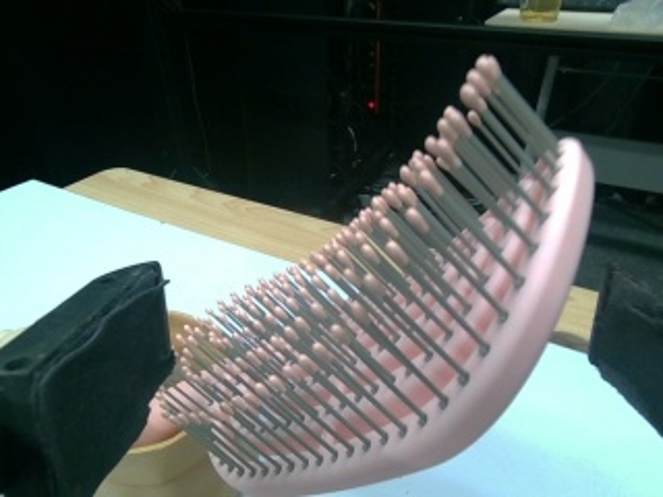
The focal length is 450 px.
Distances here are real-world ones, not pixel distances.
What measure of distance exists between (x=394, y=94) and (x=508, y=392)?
1.835 meters

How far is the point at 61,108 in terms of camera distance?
116.0 cm

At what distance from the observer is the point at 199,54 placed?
1323 millimetres

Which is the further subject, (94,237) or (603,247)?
(603,247)

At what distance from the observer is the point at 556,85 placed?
135.3cm

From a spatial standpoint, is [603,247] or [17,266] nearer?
[17,266]

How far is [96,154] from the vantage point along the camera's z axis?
1268 millimetres

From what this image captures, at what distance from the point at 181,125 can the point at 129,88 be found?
0.167m

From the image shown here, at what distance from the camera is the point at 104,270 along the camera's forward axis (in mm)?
362

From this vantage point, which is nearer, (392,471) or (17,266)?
(392,471)

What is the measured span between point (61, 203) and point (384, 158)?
1566 millimetres

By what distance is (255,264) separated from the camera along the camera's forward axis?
0.364m

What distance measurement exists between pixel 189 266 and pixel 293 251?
0.089 meters

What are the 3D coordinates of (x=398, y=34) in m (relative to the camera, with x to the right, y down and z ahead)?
(0.142, -0.448, 0.934)

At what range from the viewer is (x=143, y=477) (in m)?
0.156

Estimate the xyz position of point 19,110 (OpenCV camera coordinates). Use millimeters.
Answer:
(-739, -327, 1077)

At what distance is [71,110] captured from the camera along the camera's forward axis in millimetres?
1181
